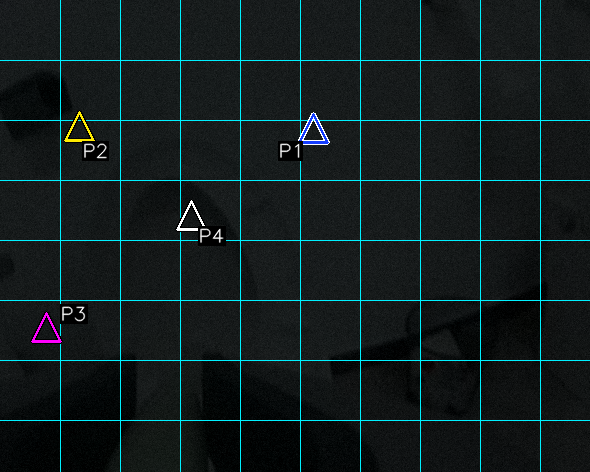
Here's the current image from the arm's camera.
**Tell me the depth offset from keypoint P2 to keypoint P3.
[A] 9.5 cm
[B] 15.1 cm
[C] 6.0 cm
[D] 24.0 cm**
[B]

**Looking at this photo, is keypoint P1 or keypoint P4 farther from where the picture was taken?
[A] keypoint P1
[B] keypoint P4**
[A]

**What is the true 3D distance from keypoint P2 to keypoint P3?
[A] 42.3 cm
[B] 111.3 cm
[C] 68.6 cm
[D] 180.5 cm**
[C]

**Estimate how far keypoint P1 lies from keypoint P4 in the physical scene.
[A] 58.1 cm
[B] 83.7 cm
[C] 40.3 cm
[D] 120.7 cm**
[C]

